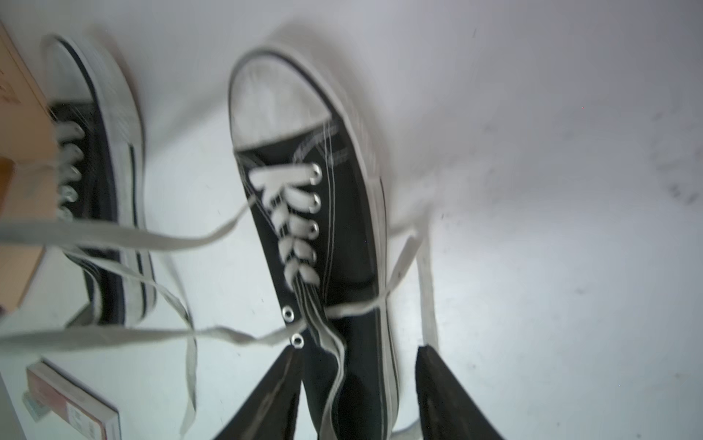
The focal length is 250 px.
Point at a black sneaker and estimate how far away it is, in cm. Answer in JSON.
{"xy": [304, 151], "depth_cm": 14.4}
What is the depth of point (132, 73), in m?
0.225
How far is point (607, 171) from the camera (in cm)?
12.5
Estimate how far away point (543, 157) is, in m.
0.133
